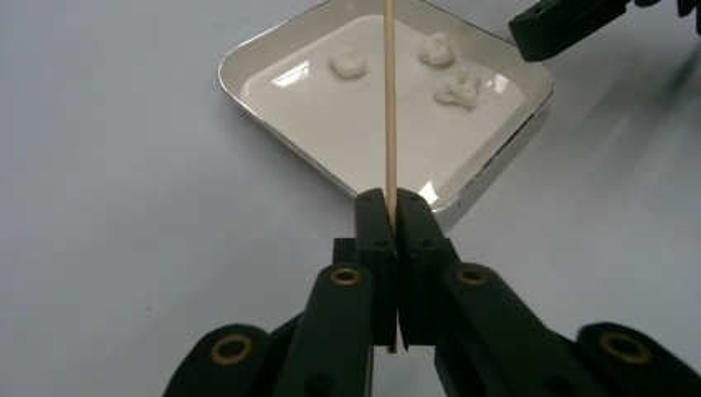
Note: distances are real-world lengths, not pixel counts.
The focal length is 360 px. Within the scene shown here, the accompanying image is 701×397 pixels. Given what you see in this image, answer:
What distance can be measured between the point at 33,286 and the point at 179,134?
0.302ft

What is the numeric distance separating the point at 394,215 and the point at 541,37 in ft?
0.396

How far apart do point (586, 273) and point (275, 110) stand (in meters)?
0.175

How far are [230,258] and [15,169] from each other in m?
0.121

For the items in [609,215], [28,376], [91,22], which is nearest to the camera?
[28,376]

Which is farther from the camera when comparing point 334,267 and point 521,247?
point 521,247

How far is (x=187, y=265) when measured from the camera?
0.497ft

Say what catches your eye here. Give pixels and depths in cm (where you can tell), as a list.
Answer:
- thin wooden skewer (391, 100)
- tray (331, 124): 19.8 cm

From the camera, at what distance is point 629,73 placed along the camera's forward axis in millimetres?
240

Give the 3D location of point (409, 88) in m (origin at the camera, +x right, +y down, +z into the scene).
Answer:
(0.035, -0.067, 0.217)

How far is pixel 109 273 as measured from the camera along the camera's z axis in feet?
0.485

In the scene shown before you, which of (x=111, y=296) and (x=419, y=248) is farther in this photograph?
(x=111, y=296)

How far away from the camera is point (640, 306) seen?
0.493 feet

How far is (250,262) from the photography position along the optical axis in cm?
15.4

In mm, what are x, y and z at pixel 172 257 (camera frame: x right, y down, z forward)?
(-76, 25, 153)

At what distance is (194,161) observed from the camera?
0.597 feet

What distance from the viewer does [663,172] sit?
19.2cm

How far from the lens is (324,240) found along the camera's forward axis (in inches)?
6.32
